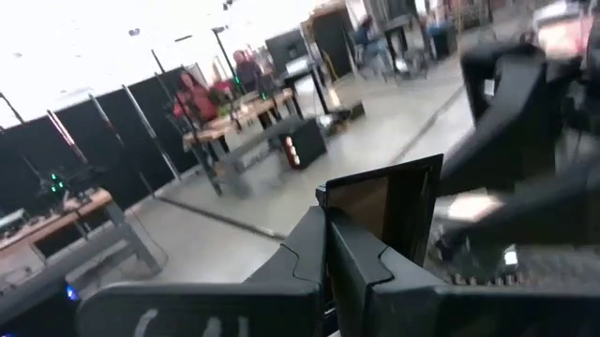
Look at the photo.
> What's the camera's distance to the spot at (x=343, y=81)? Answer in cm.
539.4 cm
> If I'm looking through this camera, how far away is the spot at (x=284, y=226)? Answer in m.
2.564 m
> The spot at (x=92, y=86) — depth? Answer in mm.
3933 mm
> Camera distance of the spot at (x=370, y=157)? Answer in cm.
312.0 cm
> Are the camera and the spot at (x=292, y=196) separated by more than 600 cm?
no
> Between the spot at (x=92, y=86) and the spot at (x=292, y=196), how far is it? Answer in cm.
312.0 cm
